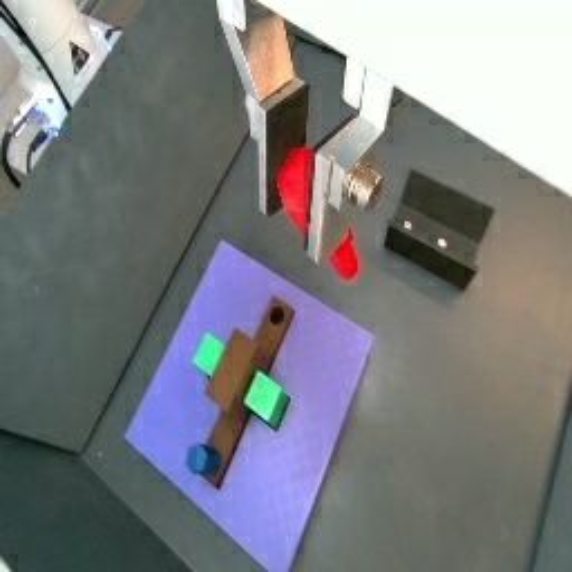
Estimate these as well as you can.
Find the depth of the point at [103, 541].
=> approx. 39.7 cm
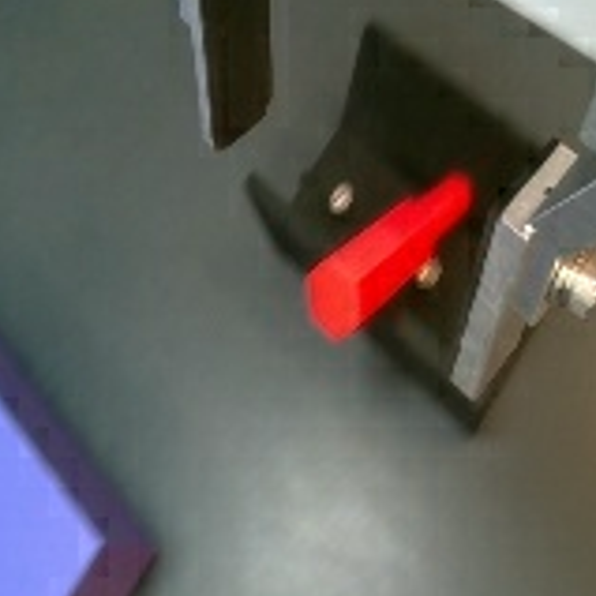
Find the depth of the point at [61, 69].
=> approx. 35.8 cm
